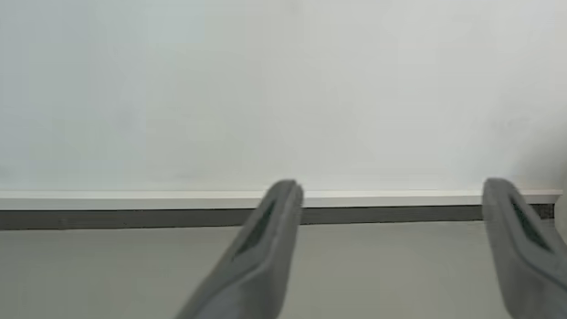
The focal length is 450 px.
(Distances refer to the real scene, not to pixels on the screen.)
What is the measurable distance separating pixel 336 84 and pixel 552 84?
339 mm

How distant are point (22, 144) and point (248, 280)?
2.179 ft

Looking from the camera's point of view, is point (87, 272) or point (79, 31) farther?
point (87, 272)

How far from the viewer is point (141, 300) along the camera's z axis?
0.65 m

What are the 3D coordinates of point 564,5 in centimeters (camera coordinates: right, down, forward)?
(38.1, -21.4, 54.4)

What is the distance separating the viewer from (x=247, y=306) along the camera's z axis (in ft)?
0.26

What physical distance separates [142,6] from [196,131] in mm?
175

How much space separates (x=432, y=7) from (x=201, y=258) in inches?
19.14

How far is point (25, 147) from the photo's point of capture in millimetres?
660

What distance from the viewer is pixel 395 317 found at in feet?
2.05

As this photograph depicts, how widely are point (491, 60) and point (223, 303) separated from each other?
0.62 metres

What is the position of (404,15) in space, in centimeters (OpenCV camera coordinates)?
(15.5, -18.6, 55.6)

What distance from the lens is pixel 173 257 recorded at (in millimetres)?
704

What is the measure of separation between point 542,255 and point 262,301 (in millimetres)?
52

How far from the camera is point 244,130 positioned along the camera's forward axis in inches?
25.83

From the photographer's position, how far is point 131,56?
0.58 m

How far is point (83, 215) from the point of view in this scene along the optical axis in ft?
2.38

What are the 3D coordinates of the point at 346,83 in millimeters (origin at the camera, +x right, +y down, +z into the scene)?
(87, -105, 614)

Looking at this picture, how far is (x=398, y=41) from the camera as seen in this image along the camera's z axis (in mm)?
577

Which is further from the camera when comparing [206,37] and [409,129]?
[409,129]
